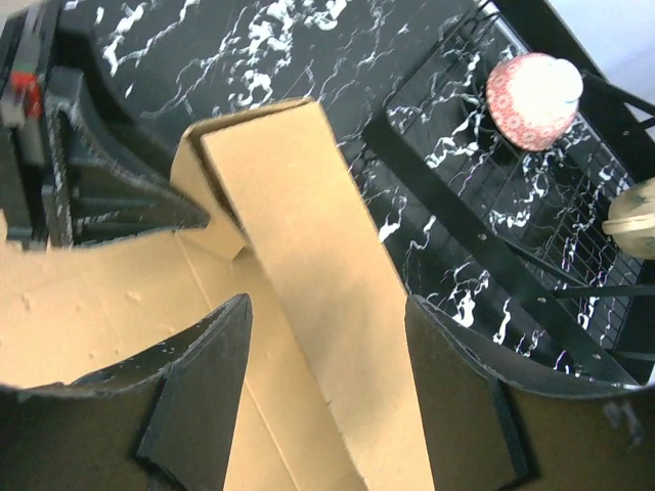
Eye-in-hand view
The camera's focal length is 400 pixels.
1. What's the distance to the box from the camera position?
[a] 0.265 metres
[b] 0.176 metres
[b] 0.176 metres
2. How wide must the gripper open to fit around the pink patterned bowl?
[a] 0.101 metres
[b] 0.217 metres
[a] 0.101 metres
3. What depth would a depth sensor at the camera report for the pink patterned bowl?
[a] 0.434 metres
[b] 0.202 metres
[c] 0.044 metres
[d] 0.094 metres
[a] 0.434 metres
